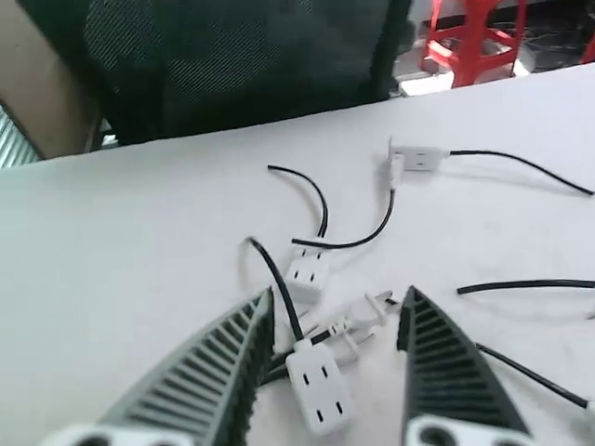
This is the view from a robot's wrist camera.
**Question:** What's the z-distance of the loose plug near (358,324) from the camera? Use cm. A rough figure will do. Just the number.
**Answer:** 30

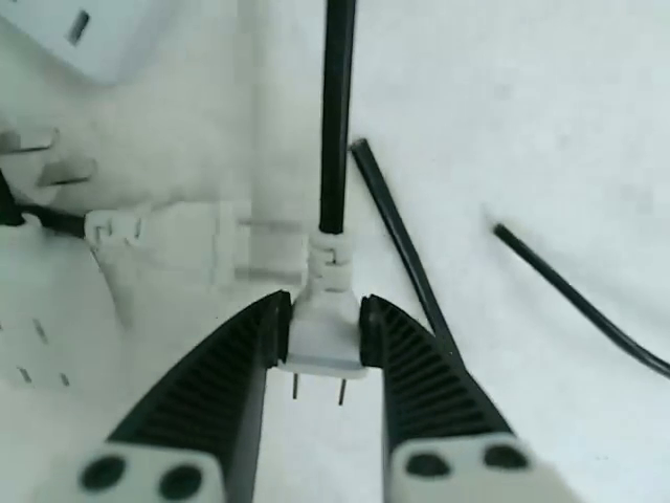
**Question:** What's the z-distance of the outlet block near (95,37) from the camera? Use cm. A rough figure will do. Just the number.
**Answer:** 11

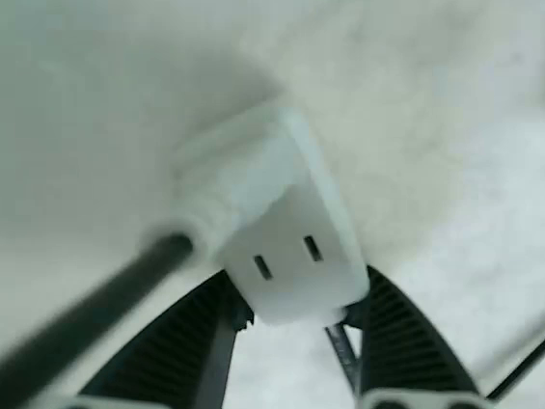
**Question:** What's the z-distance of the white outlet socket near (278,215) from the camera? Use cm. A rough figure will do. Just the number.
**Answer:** 10

